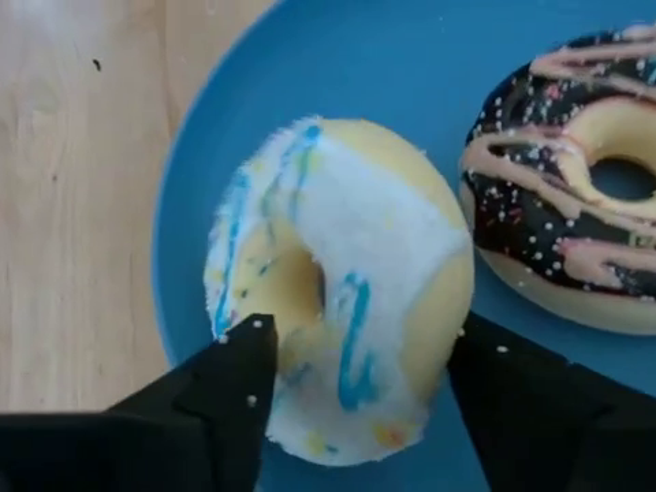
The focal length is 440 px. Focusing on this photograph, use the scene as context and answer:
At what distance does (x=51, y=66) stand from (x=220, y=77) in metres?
0.155

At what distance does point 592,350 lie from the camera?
0.113m

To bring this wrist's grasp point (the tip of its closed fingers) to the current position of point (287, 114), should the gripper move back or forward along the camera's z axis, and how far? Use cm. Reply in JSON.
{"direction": "forward", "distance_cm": 5.2}

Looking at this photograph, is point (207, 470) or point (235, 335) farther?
point (235, 335)

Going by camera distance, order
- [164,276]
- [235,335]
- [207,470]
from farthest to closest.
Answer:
[164,276]
[235,335]
[207,470]

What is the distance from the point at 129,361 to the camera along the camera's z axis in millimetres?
175

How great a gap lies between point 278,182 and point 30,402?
165 mm

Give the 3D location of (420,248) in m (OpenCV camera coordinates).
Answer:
(0.017, 0.000, 0.083)

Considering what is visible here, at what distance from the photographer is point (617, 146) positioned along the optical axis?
0.365 ft

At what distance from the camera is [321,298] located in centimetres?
10.5

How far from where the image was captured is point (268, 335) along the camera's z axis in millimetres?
89

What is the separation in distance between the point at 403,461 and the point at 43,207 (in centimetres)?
20.6

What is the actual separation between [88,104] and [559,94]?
22.1 centimetres

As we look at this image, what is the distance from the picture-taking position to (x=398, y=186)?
85 mm

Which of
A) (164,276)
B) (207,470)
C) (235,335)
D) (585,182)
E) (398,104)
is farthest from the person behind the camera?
(398,104)

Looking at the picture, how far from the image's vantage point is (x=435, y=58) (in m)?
0.159

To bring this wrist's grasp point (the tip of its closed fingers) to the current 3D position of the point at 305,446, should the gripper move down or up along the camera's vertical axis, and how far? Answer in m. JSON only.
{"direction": "down", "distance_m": 0.026}

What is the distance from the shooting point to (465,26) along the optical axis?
0.157 m

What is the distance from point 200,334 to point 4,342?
13.2cm

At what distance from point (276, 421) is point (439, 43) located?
13.7 centimetres

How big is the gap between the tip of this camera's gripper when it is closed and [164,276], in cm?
6.3

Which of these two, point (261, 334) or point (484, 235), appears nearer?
point (261, 334)

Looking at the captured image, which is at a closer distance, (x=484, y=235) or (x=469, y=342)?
(x=469, y=342)

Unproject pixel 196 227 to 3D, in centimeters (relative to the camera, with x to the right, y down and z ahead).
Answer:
(-4.4, -0.6, 14.6)

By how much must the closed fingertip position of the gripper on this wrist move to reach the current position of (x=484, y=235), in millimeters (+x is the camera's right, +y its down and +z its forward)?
(31, -22, 4)

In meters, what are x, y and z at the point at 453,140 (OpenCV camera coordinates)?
(0.042, -0.036, 0.151)

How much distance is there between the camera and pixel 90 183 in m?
0.211
